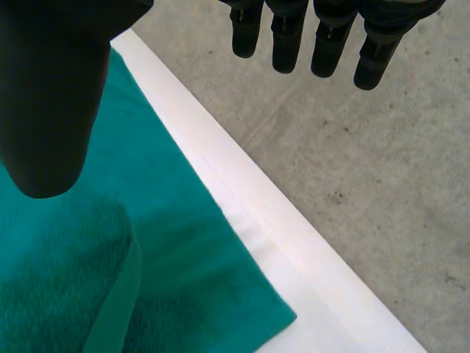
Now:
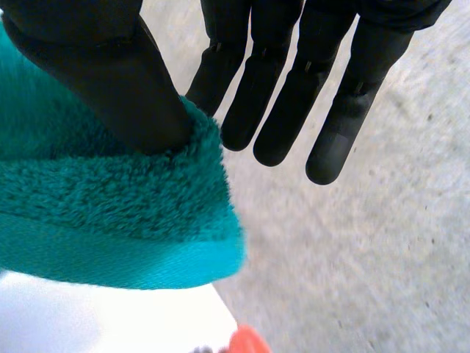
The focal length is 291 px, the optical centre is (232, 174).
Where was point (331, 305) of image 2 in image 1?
out of view
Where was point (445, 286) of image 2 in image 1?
out of view
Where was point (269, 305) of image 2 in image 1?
out of view
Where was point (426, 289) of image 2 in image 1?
out of view
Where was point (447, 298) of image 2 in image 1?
out of view
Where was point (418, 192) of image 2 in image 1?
out of view
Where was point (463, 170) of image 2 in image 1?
out of view
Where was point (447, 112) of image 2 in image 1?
out of view
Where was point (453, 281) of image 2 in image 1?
out of view
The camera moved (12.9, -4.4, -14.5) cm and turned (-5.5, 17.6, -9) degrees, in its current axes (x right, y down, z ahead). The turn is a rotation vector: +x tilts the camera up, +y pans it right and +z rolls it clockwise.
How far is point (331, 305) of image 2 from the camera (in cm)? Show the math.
Same point in image 1: out of view, so can't triangulate
Depth ~ 63.1 cm
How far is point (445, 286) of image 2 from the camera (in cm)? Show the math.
Same point in image 1: out of view, so can't triangulate
Depth ~ 57.2 cm
